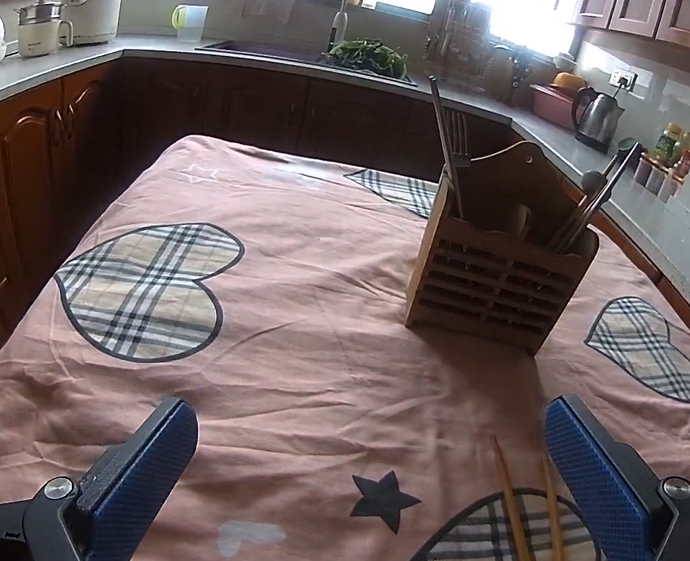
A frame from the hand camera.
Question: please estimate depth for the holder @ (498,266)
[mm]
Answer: 344 mm

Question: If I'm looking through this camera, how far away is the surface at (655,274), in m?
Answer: 0.617 m

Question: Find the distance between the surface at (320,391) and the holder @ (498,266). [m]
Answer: 0.179 m

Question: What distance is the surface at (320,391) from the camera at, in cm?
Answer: 30.4 cm

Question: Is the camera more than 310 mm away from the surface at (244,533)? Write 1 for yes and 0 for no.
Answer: 0

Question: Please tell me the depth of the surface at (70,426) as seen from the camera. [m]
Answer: 0.225 m

